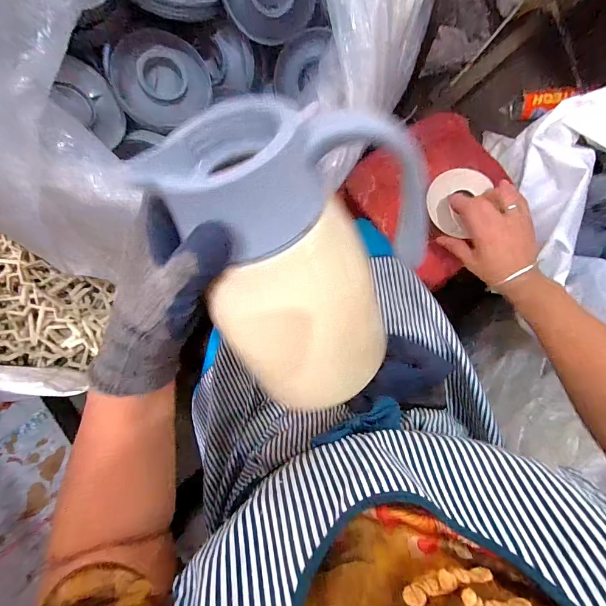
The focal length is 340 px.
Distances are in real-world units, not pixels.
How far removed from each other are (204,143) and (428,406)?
369 millimetres

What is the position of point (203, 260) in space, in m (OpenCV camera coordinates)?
(-0.052, -0.022, 0.177)

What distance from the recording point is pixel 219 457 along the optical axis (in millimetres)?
432

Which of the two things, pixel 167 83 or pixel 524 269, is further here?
pixel 167 83

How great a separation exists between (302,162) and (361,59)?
25.9cm

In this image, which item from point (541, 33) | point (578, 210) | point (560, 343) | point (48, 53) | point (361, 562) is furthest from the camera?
point (541, 33)

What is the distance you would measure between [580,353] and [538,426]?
0.788 ft

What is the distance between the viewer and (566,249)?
1.509 ft

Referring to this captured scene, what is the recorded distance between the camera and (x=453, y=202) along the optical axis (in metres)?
0.45

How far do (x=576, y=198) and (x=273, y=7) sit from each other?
0.50 m

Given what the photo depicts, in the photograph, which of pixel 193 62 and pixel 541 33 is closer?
pixel 193 62

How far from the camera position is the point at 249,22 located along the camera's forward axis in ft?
1.67

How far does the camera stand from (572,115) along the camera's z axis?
42.8cm

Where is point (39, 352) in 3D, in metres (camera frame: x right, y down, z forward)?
(-0.400, 0.075, 0.516)

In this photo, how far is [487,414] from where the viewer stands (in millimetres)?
405

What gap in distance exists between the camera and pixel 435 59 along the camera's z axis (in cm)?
86.5

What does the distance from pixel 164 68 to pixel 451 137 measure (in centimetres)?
44.0

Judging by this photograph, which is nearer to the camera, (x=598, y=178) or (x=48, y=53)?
(x=48, y=53)

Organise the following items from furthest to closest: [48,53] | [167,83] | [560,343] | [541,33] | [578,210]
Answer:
[541,33] → [167,83] → [578,210] → [560,343] → [48,53]

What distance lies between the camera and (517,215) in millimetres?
420

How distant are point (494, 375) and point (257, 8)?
28.46 inches

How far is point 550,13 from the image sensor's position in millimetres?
803

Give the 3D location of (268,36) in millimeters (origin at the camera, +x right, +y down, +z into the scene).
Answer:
(-54, -411, 524)
